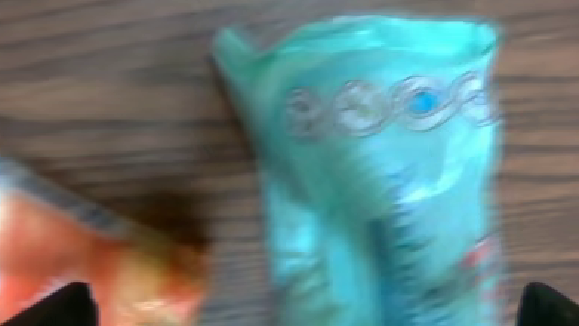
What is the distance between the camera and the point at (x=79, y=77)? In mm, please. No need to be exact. 139
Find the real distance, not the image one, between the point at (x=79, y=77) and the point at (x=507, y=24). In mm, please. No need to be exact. 132
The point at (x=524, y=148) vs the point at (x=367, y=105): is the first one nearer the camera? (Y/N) N
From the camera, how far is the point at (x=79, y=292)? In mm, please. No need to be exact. 92
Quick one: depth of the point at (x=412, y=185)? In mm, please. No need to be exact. 113
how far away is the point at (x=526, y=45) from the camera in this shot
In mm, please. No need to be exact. 150
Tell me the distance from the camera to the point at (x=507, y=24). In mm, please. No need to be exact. 149
